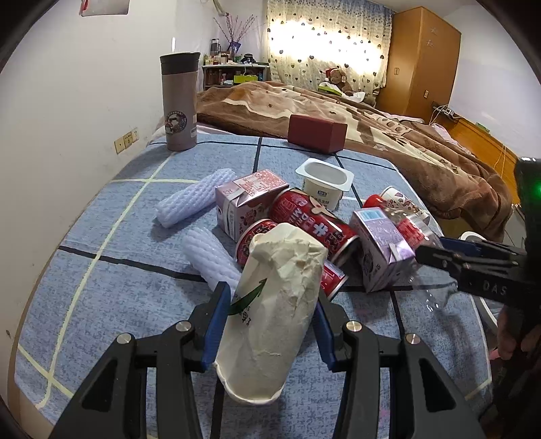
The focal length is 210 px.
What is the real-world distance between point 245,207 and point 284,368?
0.456 ft

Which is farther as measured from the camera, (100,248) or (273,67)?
(273,67)

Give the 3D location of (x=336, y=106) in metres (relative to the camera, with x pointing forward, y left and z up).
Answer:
(1.039, -0.413, 0.768)

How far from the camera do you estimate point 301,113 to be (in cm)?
81.5

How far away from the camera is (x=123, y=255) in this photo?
0.599 ft

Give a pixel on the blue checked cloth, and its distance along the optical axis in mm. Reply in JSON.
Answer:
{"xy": [111, 269], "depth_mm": 168}

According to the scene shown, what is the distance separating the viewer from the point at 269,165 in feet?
1.102

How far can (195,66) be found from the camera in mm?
261

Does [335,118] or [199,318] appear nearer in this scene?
[199,318]

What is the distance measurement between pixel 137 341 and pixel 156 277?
4.65 inches

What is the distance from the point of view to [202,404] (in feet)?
0.339

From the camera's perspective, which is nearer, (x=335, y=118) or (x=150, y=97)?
(x=335, y=118)

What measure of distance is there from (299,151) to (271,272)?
35.2cm

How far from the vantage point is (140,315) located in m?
0.144

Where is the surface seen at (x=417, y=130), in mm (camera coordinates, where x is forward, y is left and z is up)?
(1212, -1213, 833)

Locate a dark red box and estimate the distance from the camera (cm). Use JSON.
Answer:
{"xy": [318, 133], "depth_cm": 36.6}

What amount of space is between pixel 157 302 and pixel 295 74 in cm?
269.9

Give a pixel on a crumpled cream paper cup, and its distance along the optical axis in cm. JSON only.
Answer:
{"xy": [274, 314], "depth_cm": 8.5}

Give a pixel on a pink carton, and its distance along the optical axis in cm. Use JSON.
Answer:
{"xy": [246, 199], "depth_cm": 18.6}

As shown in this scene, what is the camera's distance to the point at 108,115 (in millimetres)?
766

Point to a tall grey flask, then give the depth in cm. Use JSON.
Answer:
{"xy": [179, 101], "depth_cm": 29.0}

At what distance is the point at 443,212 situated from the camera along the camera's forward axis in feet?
1.932
